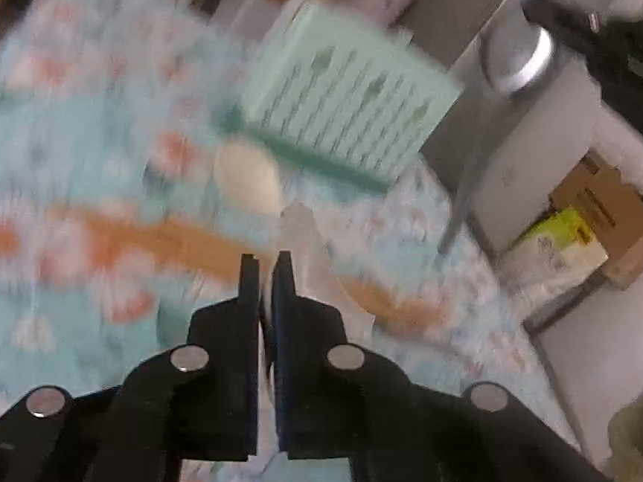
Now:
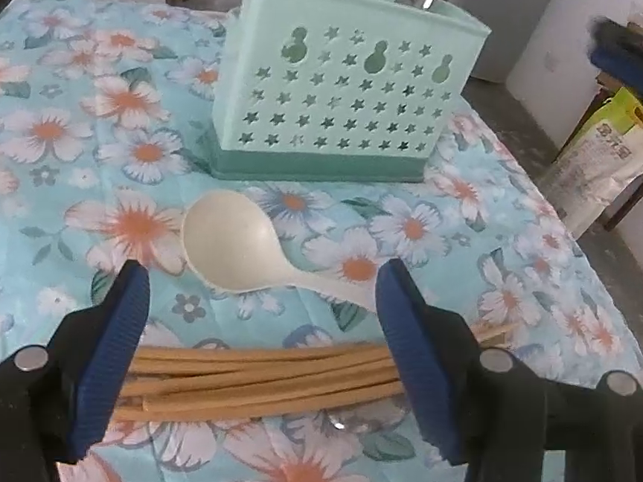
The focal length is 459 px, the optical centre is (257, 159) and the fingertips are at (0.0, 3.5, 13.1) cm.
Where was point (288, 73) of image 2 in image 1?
[312, 77]
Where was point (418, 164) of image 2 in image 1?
[385, 184]
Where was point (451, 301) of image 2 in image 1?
[399, 276]
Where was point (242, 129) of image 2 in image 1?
[266, 109]
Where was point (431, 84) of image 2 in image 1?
[410, 119]
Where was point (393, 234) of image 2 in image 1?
[361, 219]
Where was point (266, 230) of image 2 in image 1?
[272, 180]
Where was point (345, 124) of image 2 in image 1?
[340, 131]
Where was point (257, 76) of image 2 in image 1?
[291, 72]
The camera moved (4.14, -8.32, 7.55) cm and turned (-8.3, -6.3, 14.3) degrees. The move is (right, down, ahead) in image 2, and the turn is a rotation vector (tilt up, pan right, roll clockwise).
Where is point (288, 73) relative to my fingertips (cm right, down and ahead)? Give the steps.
Same point in image 1: (312, 77)
Lens distortion: small
Without the rotation = (312, 77) rotated by (8.3, 6.3, -14.3) degrees = (335, -14)
Shift in y = -14 − 73 = -87 px
Pixels from centre = -14 − 159 = -173 px
Depth = (focal length × move down − pixels from centre × move ahead) ÷ shift = (459 × (-8.32) − (-173) × 7.55) ÷ (-87) = (-3818.88 − (-1306.15)) ÷ (-87) = -2512.73 ÷ (-87) = 28.9 cm
Right of the camera = (x − centre x) × depth ÷ focal length = (288 − 257) × 28.9 ÷ 459 = 2.0 cm
Down from the camera = (y − centre y) × depth ÷ focal length = (73 − 159) × 28.9 ÷ 459 = -5.4 cm
Offset = (right, down, depth) − fingertips = (2.0, -5.4, 28.9) − (0.0, 3.5, 13.1) = (2.0, -8.9, 15.8) cm
Between the fingers? no
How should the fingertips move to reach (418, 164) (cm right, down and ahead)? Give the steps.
Same point in image 1: (385, 184)
Lens distortion: small
Without the rotation = (385, 184) rotated by (8.3, 6.3, -14.3) degrees = (436, 77)
Shift in y = 77 − 164 = -87 px
Pixels from centre = 77 − 159 = -82 px
Depth = (focal length × move down − pixels from centre × move ahead) ÷ shift = (459 × (-8.32) − (-82) × 7.55) ÷ (-87) = (-3818.88 − (-619.1)) ÷ (-87) = -3199.78 ÷ (-87) = 36.8 cm
Right of the camera ≈ 13.5 cm
Down from the camera ≈ 0.4 cm
Offset = (right, down, depth) − fingertips = (13.5, 0.4, 36.8) − (0.0, 3.5, 13.1) = (13.5, -3.1, 23.7) cm
Between the fingers? no
